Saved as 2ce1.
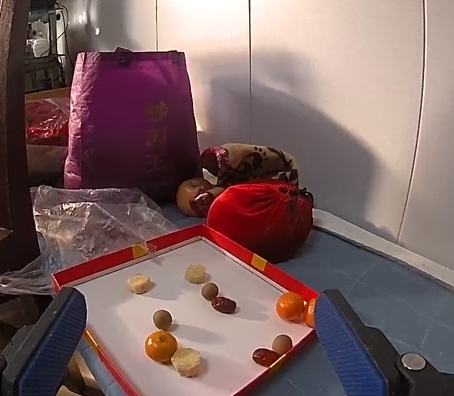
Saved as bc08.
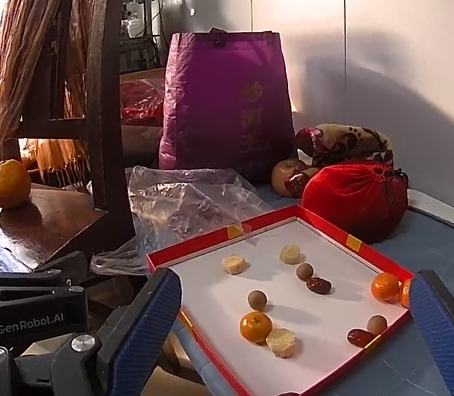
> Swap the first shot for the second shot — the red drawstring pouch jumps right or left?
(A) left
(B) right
(B)
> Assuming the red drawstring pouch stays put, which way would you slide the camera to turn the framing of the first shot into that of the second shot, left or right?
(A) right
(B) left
(B)
